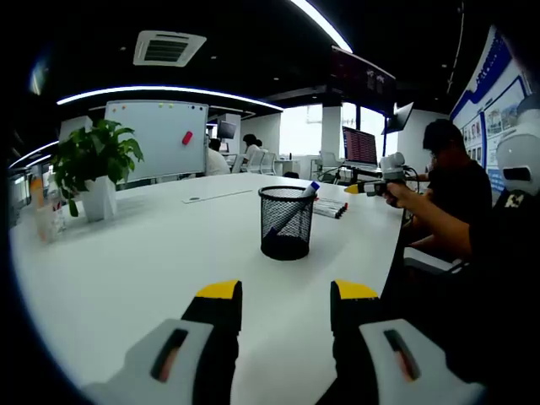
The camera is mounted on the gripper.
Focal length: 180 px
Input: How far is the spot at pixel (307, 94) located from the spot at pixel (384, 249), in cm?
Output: Close to 522.5 cm.
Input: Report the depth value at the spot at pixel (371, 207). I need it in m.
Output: 0.554 m.
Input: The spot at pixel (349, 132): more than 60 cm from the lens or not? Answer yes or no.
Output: Yes
